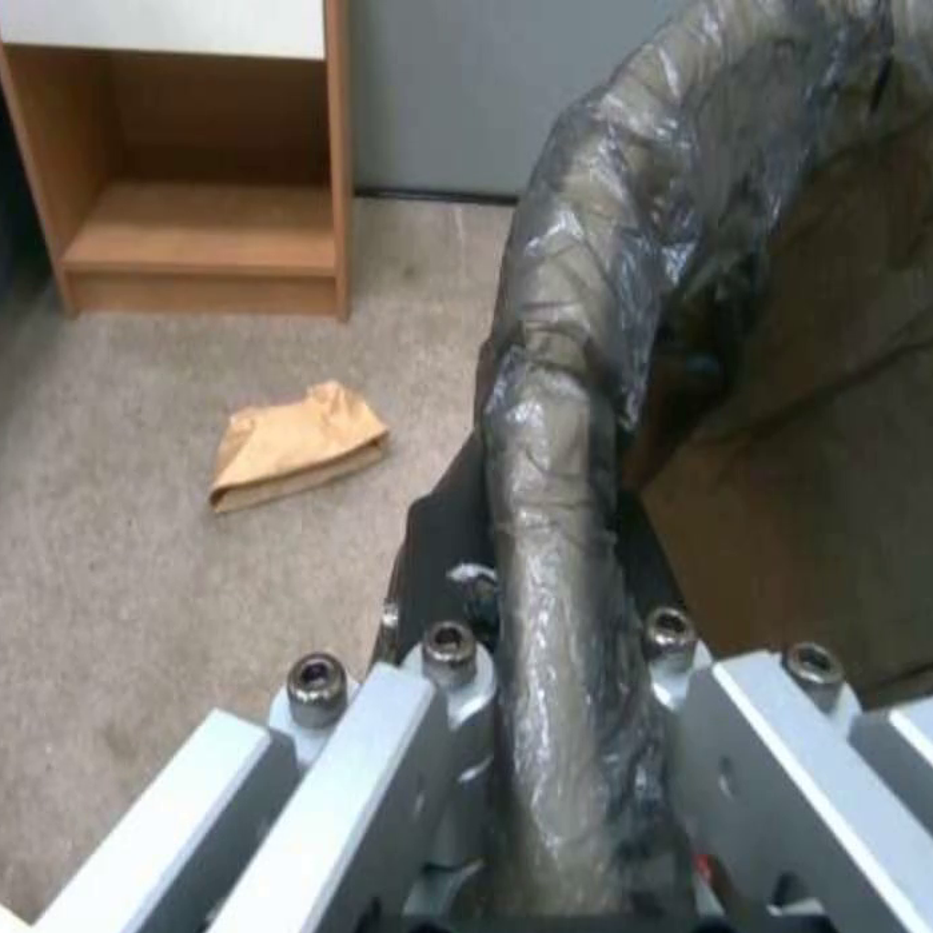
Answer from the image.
Prompt: Measure longest side of the brown paper. Give it in inches.
Response: 7.0

Prompt: What's the range from the camera to the brown paper, in inches?
Response: 27.7

